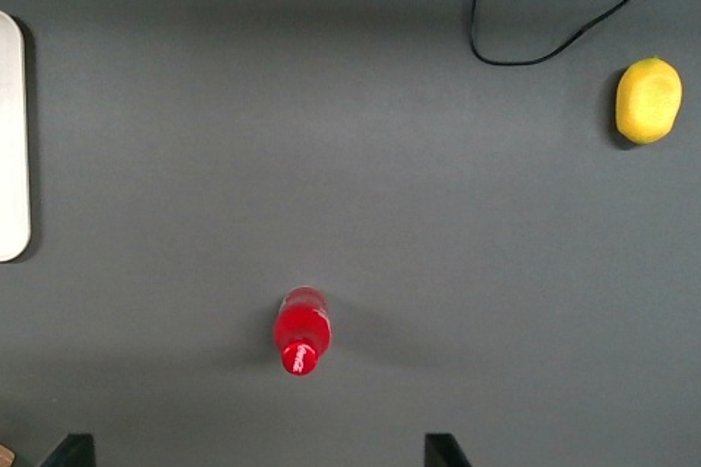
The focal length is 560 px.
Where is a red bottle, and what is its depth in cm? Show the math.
Location: (302, 331)
Edges: (273, 331), (331, 331)
Apparent size = 331 - 273 = 58 px
Physical size ≈ 5.0 cm
Depth = focal length × physical size / apparent size = 560 × 5.0 / 58 = 48.3 cm
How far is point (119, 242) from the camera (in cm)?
61.1
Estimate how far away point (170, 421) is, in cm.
63.0
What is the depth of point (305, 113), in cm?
58.8
